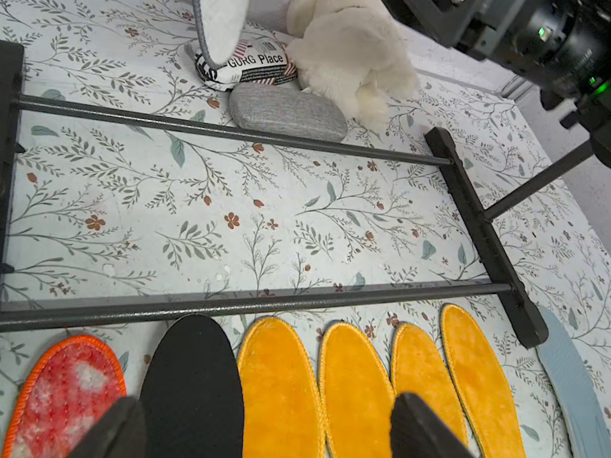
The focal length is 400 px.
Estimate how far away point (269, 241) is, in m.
0.394
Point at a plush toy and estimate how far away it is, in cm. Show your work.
Position in the image: (350, 50)
Endpoints: (301, 84), (400, 35)
Span in the image = √((400 - 301)² + (84 - 35)²) = 110 px
Actual span ≈ 14.7 cm
Distance from the camera = focal length · actual span / span in the image = 400 · 14.7 / 110 = 53.5 cm
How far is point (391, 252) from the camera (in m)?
0.458
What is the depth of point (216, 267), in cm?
35.7
